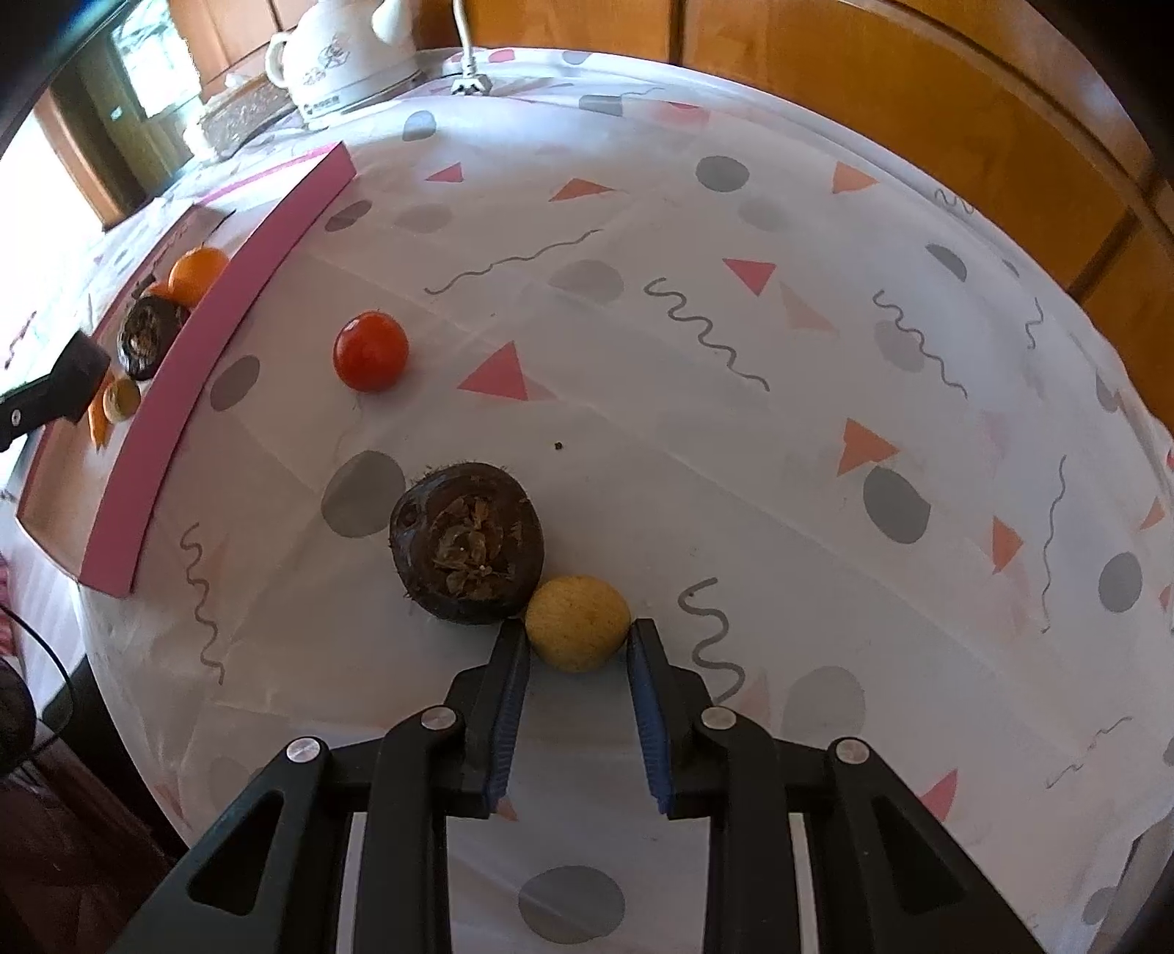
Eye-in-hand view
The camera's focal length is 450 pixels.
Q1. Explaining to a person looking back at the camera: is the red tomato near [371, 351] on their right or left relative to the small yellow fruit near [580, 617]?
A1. Right

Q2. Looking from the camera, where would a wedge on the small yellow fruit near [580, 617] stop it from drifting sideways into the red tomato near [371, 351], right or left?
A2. Left

